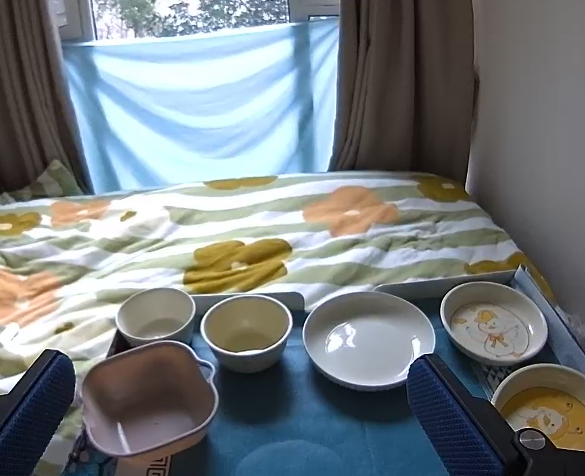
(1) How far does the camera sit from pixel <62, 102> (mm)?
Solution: 1415
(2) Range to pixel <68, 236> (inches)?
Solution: 43.1
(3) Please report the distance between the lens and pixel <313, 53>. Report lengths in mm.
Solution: 1521
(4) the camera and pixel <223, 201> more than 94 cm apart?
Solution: Yes.
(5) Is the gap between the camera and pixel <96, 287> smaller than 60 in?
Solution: Yes.
